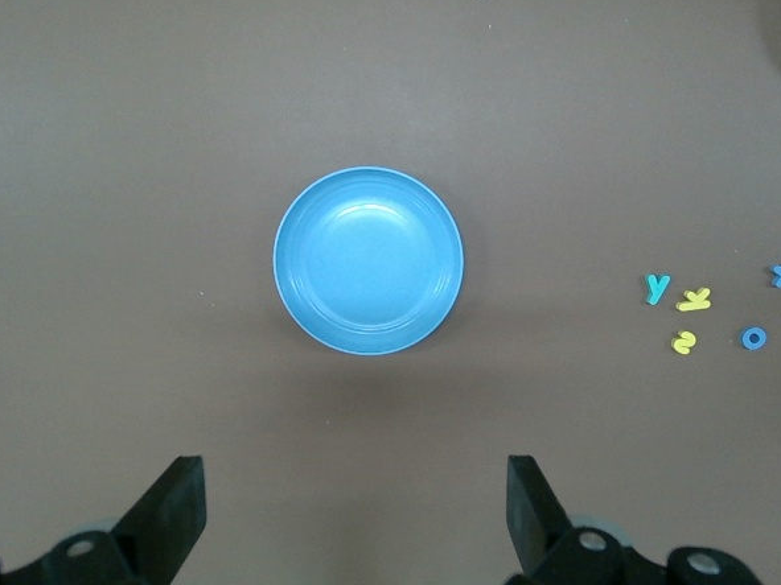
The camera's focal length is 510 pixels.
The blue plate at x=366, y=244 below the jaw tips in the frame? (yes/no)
No.
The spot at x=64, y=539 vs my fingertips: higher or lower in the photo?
Lower.
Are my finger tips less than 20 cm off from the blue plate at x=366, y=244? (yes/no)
No.
